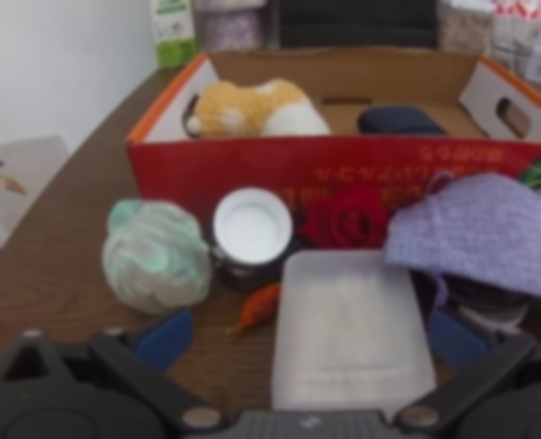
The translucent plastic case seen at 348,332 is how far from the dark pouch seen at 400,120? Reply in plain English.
The distance from the dark pouch seen at 400,120 to the translucent plastic case seen at 348,332 is 22.9 centimeters.

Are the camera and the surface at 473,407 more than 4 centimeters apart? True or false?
True

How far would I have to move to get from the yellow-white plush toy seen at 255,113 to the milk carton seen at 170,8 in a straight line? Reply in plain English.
As the crow flies, the yellow-white plush toy seen at 255,113 to the milk carton seen at 170,8 is 40.8 centimeters.

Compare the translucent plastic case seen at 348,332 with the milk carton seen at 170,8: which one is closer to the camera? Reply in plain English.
Out of the translucent plastic case seen at 348,332 and the milk carton seen at 170,8, closest to the camera is the translucent plastic case.

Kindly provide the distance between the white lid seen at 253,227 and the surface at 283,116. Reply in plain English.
The white lid seen at 253,227 and the surface at 283,116 sit about 12.6 centimeters from each other.

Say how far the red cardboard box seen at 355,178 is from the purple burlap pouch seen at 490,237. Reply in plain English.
The distance from the red cardboard box seen at 355,178 to the purple burlap pouch seen at 490,237 is 9.1 centimeters.

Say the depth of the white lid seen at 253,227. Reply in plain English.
Judging by eye, the white lid seen at 253,227 is 19.9 centimeters from the camera.

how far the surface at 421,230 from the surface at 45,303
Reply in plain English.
The 3D distance between the surface at 421,230 and the surface at 45,303 comes to 24.3 centimeters.

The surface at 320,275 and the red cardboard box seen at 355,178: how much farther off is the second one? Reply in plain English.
Along the optical axis, the red cardboard box seen at 355,178 is offset behind the surface at 320,275 by 5.4 centimeters.

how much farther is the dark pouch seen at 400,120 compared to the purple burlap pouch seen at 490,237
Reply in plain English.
The offset in depth of the dark pouch seen at 400,120 relative to the purple burlap pouch seen at 490,237 is 14.8 centimeters.

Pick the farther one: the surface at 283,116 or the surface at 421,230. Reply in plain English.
Of the surface at 283,116 and the surface at 421,230, the more remote from the camera is the surface at 283,116.

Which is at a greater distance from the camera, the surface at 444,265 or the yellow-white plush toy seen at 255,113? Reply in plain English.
Of the surface at 444,265 and the yellow-white plush toy seen at 255,113, the one farther from the camera is the yellow-white plush toy seen at 255,113.

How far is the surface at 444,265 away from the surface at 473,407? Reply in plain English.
The actual distance between the surface at 444,265 and the surface at 473,407 is close to 10.0 centimeters.

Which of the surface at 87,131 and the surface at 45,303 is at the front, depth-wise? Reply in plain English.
The surface at 87,131 and the surface at 45,303 differ in depth, and the closer of them is the surface at 45,303.

